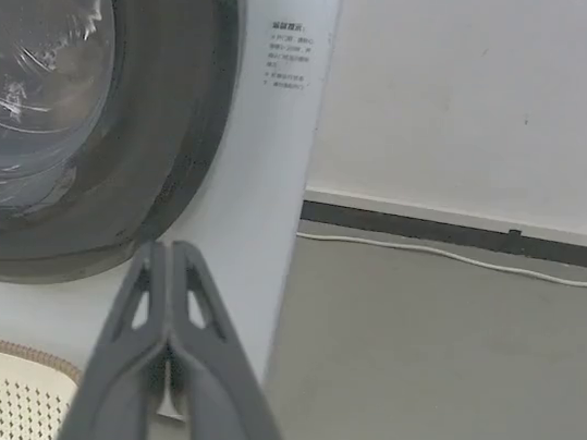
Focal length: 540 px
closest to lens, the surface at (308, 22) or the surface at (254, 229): the surface at (308, 22)
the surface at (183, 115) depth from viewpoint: 37 centimetres
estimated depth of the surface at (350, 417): 73 centimetres
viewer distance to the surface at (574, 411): 81 centimetres
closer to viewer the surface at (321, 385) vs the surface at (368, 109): the surface at (321, 385)
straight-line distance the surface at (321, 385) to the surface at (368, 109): 48 centimetres
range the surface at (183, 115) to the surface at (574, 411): 71 centimetres
